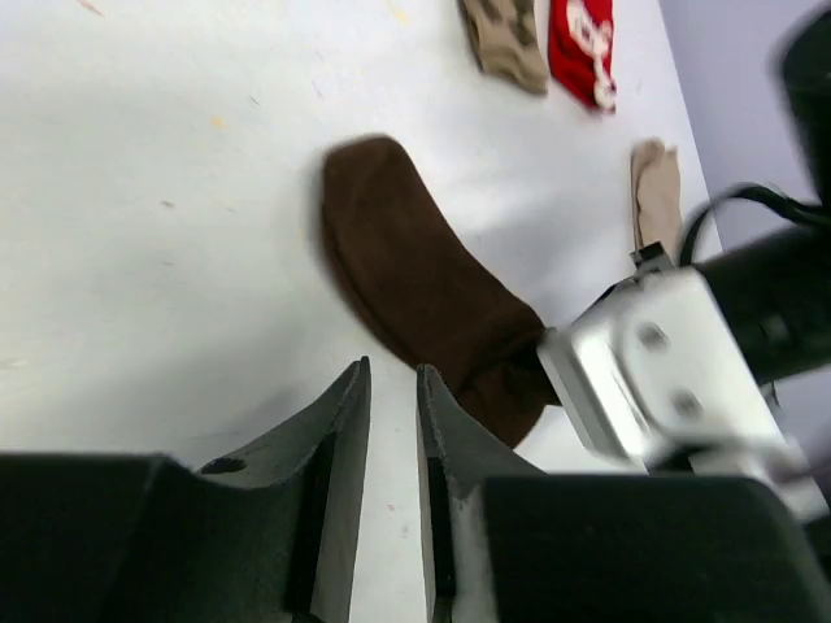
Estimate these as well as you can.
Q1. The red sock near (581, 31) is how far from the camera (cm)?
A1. 41.2 centimeters

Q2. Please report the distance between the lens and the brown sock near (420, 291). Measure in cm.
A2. 26.4 centimeters

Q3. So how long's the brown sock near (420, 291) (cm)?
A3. 17.6 centimeters

